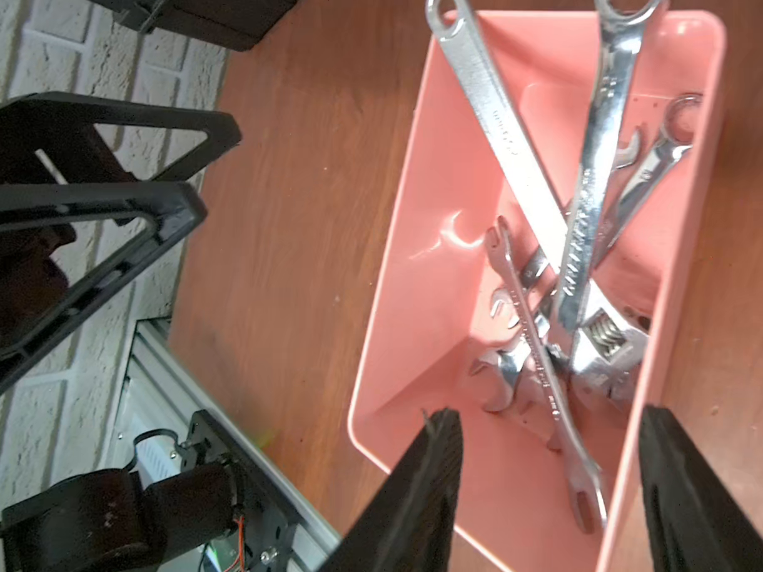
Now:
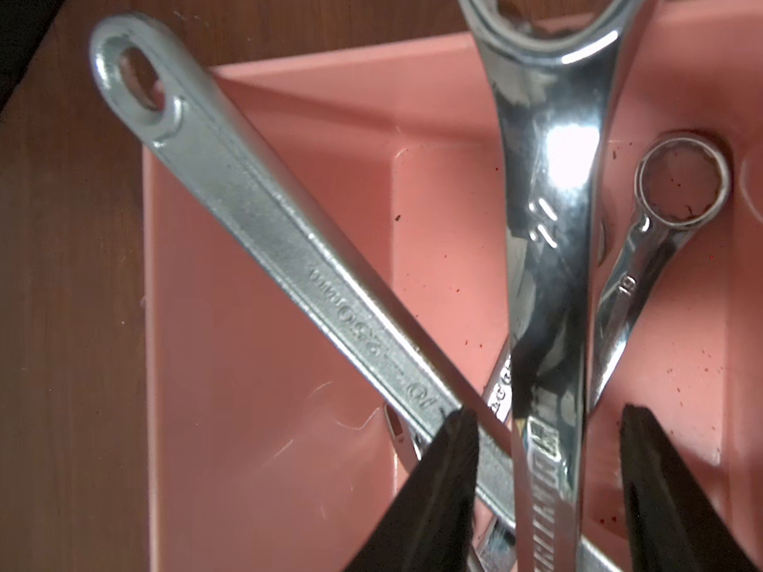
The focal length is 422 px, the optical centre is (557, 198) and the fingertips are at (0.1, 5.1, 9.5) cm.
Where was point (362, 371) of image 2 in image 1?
[503, 169]
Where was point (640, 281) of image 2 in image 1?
[652, 175]
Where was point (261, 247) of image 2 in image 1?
[474, 96]
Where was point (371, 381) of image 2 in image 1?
[506, 175]
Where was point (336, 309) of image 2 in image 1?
[500, 132]
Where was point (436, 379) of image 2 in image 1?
[538, 174]
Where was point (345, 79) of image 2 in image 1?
[525, 25]
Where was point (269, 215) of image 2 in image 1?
[484, 80]
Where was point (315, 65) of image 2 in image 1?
[512, 15]
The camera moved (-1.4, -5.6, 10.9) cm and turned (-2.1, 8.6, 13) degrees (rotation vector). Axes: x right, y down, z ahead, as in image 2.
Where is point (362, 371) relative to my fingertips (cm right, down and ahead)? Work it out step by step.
In image 1: (503, 169)
Lens distortion: small
Corrected for the turn = (503, 169) rotated by (2.1, -8.6, -13) degrees = (430, 173)
Parallax in y = 173 - 371 = -198 px
Pixels from centre = 173 - 198 = -25 px
Depth = (focal length * move down - pixels from centre * move ahead) / parallax = (422 * (-5.6) - (-25) * 10.9) / (-198) = (-2363.2 - (-272.5)) / (-198) = -2090.7 / (-198) = 10.6 cm
Right of the camera ~ -4.9 cm
Down from the camera ~ 4.1 cm
From the fingertips = (right, down, depth) - fingertips = (-4.9, 4.1, 10.6) - (0.1, 5.1, 9.5) = (-5.0, -1.0, 1.1) cm
Between the fingers? maybe
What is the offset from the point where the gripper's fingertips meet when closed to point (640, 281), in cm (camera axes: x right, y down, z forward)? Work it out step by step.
In image 1: (652, 175)
Lens distortion: small
Corrected for the turn = (652, 175) rotated by (2.1, -8.6, -13) degrees = (579, 147)
Parallax in y = 147 - 281 = -134 px
Pixels from centre = 147 - 198 = -51 px
Depth = (focal length * move down - pixels from centre * move ahead) / parallax = (422 * (-5.6) - (-51) * 10.9) / (-134) = (-2363.2 - (-555.9)) / (-134) = -1807.3 / (-134) = 13.5 cm
Right of the camera = (x - centre x) * depth / focal length = (640 - 557) * 13.5 / 422 = 2.7 cm
Down from the camera = (y - centre y) * depth / focal length = (281 - 198) * 13.5 / 422 = 2.7 cm
From the fingertips = (right, down, depth) - fingertips = (2.7, 2.7, 13.5) - (0.1, 5.1, 9.5) = (2.6, -2.4, 4.0) cm
Between the fingers? no
